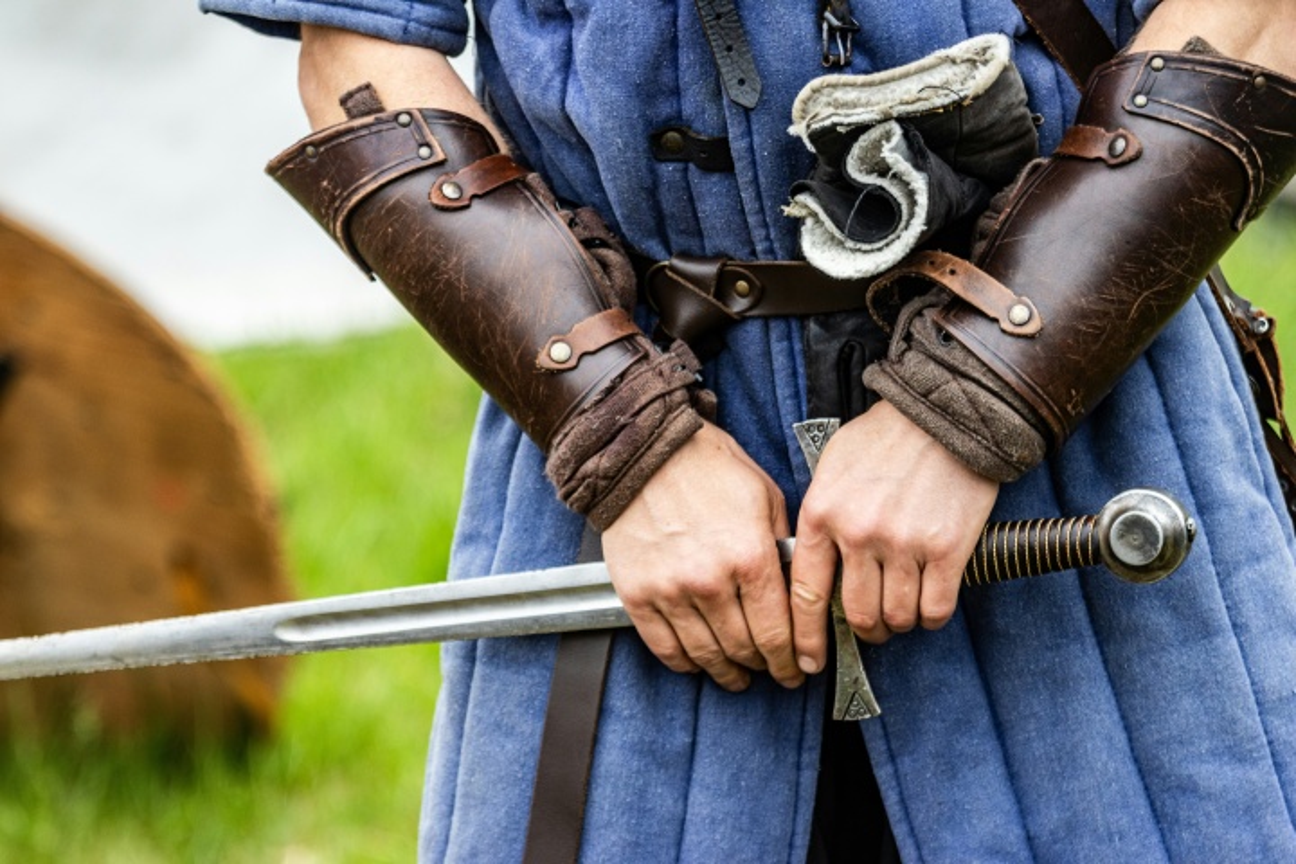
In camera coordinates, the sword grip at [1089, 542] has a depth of 1.24 m.
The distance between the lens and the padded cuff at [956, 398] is 1.24 m.
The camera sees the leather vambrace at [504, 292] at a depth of 1.32 m.
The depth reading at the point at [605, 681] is 1.34 m.
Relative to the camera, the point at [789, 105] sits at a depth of 1.30 m.
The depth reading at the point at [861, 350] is 1.32 m.
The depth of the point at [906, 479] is 1.25 m.
